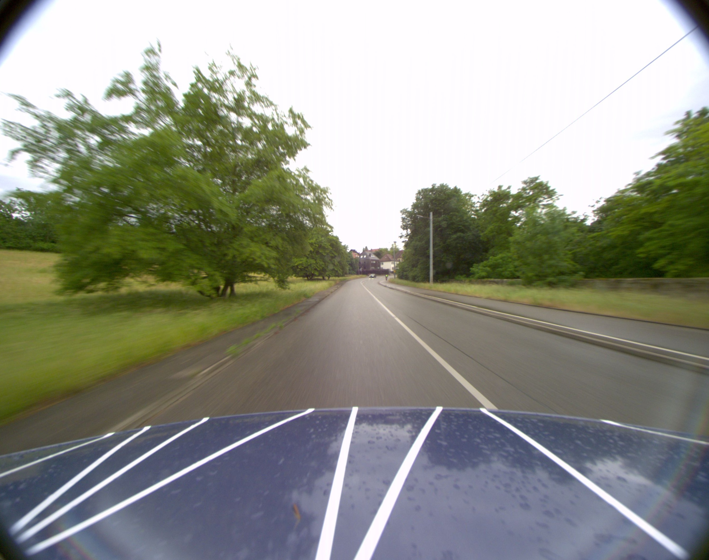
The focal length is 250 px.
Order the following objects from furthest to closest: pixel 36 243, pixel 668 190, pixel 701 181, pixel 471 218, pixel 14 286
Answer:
pixel 36 243 → pixel 471 218 → pixel 14 286 → pixel 668 190 → pixel 701 181

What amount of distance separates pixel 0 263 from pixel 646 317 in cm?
6539

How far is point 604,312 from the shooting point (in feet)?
28.5

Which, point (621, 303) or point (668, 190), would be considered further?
point (668, 190)

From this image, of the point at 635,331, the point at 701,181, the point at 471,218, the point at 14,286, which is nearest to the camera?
the point at 635,331

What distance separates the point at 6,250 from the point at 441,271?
82.1 metres

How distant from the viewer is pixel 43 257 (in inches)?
1776

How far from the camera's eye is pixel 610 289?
1290 centimetres

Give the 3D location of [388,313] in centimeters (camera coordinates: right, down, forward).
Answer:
(154, 146, 1190)

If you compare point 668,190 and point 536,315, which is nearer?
point 536,315

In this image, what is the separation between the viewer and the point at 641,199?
1908 cm

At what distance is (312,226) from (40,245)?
7710 cm

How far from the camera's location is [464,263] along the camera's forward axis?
119 ft

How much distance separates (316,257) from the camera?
44.8 meters

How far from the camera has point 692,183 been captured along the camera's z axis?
553 inches

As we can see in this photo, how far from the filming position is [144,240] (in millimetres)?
8345

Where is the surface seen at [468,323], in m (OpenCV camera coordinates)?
(4.03, 1.44, 8.94)

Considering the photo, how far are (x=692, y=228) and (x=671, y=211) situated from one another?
2.15 meters

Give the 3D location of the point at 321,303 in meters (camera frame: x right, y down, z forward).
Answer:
(-2.34, 1.39, 16.87)

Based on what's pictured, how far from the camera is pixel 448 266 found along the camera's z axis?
42.3 m

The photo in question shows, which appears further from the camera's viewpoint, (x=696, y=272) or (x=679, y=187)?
(x=696, y=272)

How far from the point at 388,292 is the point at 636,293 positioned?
57.5 feet

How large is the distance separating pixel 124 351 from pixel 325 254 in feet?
132
